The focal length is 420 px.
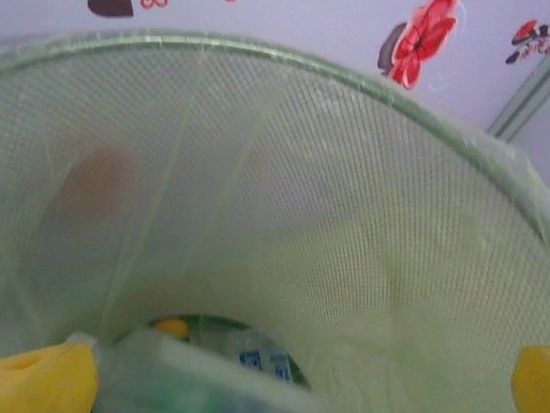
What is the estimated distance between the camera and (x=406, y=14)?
368mm

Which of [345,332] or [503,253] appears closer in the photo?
[503,253]

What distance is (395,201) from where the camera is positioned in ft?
0.73

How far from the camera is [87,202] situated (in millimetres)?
232

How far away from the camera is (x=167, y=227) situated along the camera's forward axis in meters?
0.28

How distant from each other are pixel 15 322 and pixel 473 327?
0.775 ft

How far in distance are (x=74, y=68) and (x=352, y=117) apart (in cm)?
13.1

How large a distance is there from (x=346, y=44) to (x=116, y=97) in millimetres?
231

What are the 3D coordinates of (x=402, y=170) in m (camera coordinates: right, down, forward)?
(0.066, -0.019, 0.216)

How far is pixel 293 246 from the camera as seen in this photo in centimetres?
28.2

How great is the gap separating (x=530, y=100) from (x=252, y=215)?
1.692ft

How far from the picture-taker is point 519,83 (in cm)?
57.1

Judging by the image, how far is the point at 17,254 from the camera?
0.692 feet

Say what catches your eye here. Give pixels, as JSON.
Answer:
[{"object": "blurred clear bottle", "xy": [212, 407]}]

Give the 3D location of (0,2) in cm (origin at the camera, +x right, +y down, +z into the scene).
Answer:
(-14.3, -10.6, 22.6)

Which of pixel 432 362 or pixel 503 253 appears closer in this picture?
pixel 503 253

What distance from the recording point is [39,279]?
0.772 ft

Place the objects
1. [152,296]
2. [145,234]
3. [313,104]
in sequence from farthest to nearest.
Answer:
[152,296], [145,234], [313,104]
